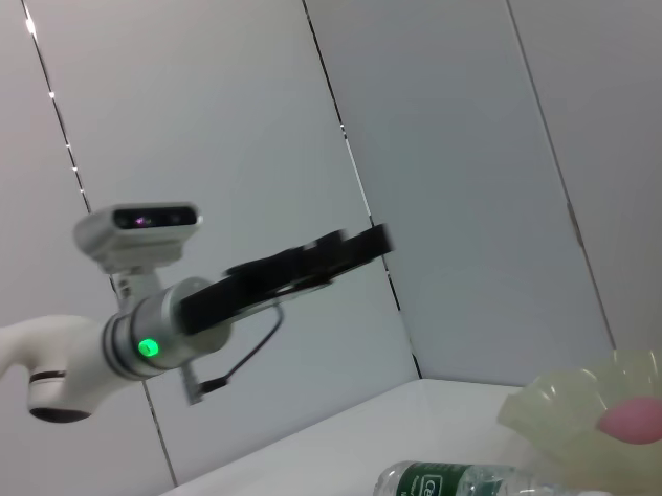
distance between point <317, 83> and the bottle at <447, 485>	71.1 centimeters
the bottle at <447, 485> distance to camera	44.6 centimeters
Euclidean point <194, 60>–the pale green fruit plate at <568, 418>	69.2 centimeters
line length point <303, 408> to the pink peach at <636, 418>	54.5 centimeters
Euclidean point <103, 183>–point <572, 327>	62.2 centimeters
